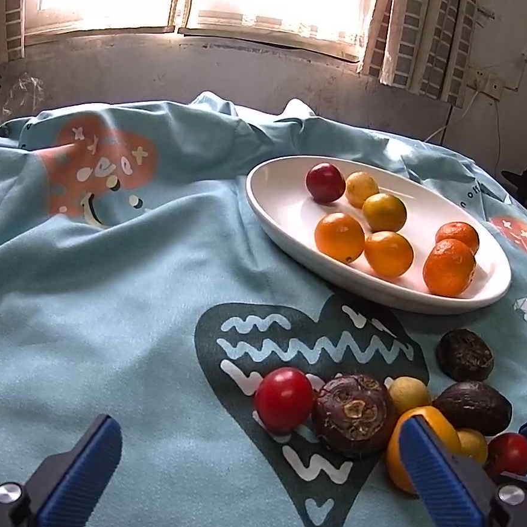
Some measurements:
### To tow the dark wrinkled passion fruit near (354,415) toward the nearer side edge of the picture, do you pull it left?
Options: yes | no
no

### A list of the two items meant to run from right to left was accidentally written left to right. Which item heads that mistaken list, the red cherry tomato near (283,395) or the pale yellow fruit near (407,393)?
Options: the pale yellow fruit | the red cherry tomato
the red cherry tomato

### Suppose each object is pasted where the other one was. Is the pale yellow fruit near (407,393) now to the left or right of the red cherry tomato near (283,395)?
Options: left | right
left

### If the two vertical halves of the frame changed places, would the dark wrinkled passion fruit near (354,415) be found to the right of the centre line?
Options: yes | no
no

